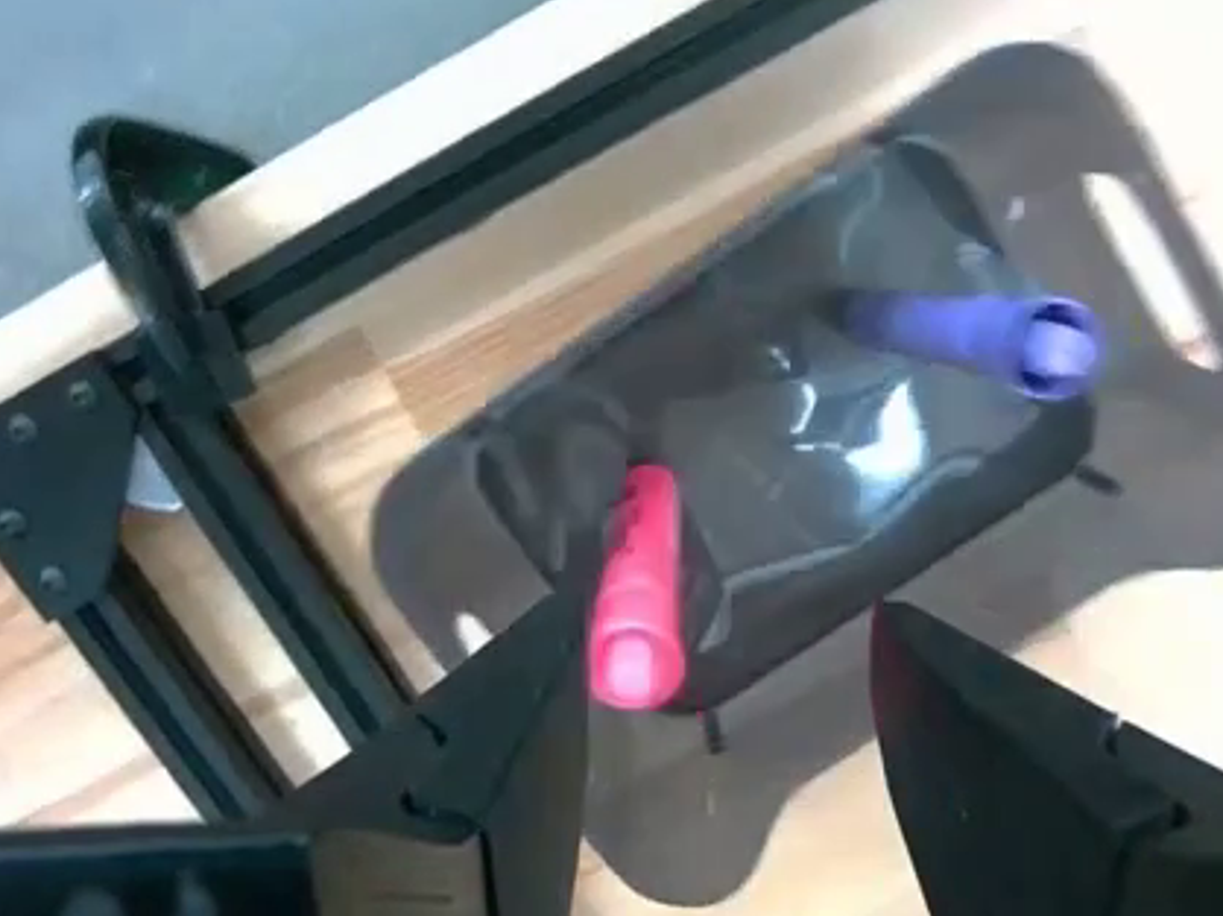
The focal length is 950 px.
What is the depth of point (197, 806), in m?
0.299
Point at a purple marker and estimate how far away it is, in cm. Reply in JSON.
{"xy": [1022, 338], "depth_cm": 17.3}
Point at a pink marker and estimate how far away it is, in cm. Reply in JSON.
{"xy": [639, 659], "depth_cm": 18.3}
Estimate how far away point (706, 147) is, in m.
0.277
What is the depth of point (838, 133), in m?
0.277
